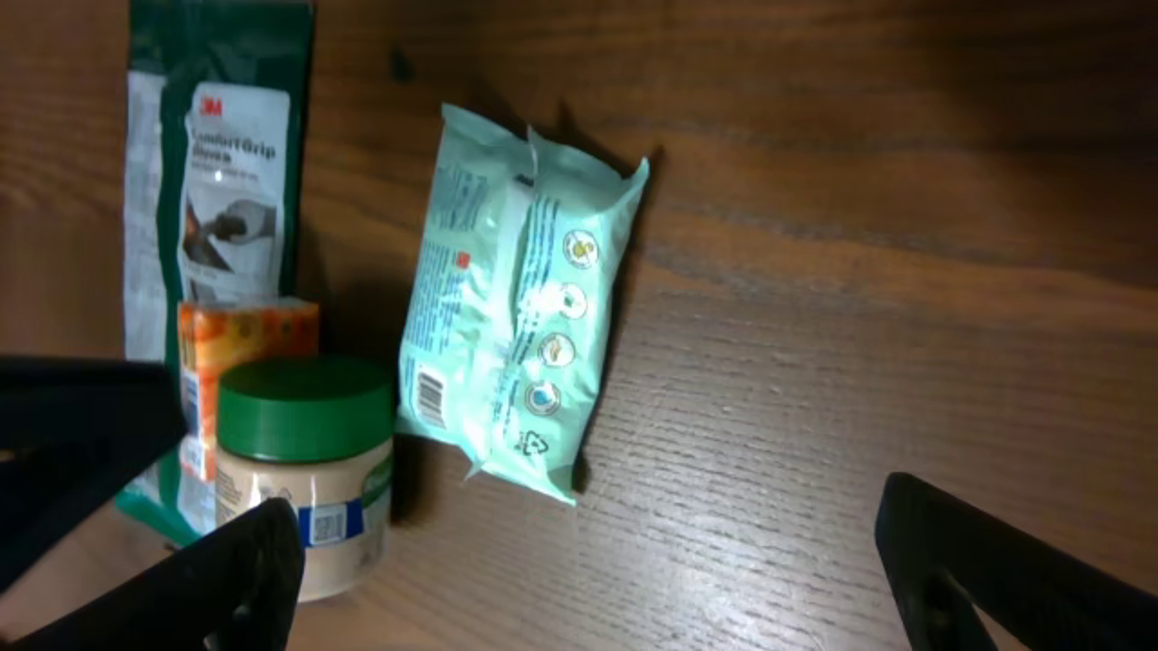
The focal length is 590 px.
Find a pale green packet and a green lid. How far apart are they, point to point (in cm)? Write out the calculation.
Pale green packet: at (532, 207), depth: about 19.1 cm
Green lid: at (303, 405), depth: about 20.8 cm
Offset across the image: about 10.7 cm
Depth offset = 20.8 - 19.1 = 1.7 cm
Straight-line distance = sqrt(offset across the image^2 + depth offset^2) = sqrt(10.7^2 + 1.7^2) = 10.8 cm
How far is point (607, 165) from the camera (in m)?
0.203
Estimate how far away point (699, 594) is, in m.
0.209
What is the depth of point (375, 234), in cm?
25.4
